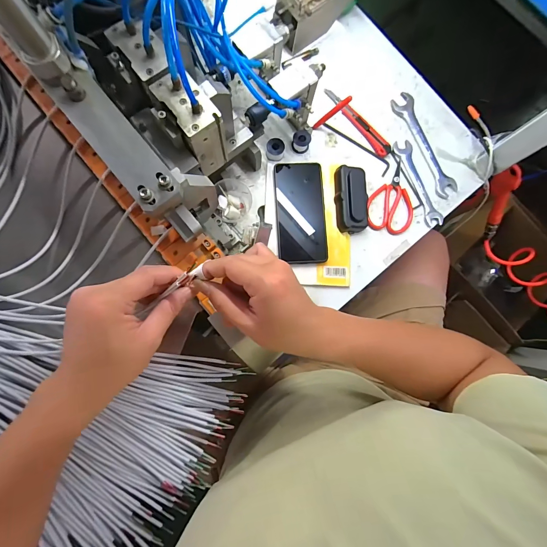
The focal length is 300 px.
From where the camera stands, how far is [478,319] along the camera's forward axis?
0.86 meters

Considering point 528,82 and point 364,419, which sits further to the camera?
point 528,82

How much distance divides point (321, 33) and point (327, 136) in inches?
7.42

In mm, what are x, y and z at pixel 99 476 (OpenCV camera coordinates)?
(-180, 210, 308)

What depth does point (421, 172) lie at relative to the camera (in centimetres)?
51.2

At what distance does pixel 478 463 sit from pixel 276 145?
17.96 inches

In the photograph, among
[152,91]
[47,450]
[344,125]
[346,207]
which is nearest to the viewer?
[47,450]

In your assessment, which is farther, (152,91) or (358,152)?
(358,152)

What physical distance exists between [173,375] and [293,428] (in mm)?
148

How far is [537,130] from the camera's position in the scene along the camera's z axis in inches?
16.39

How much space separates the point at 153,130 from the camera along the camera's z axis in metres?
0.33

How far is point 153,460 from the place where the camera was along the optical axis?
12.47 inches

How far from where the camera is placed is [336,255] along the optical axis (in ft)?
1.57

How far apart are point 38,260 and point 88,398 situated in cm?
19.5

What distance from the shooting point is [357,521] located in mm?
202

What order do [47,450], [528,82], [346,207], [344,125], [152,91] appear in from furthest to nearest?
[528,82] → [344,125] → [346,207] → [152,91] → [47,450]

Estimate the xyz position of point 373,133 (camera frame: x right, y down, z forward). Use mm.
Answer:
(171, -239, 507)

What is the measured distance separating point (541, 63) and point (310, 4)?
746mm

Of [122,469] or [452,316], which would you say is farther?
[452,316]

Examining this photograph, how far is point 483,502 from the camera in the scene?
18.6 centimetres

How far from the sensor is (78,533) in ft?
0.97

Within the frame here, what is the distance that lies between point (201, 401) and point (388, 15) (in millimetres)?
1745

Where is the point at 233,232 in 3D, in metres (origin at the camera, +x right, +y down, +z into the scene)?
(-0.063, -0.066, 0.472)
